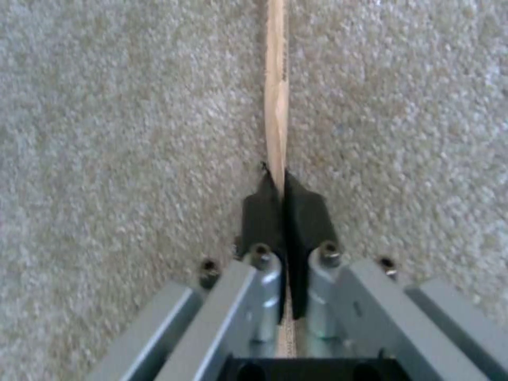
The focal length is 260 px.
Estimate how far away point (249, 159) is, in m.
0.130
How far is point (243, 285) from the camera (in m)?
0.075
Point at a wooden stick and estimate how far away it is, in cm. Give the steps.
Location: (275, 57)
Edges: (264, 99), (288, 99)
Apparent size = 288 − 264 = 24 px
Actual size ≈ 1.2 cm
Depth = focal length × actual size / apparent size = 260 × 1.2 / 24 = 13.0 cm
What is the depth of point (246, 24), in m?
0.144
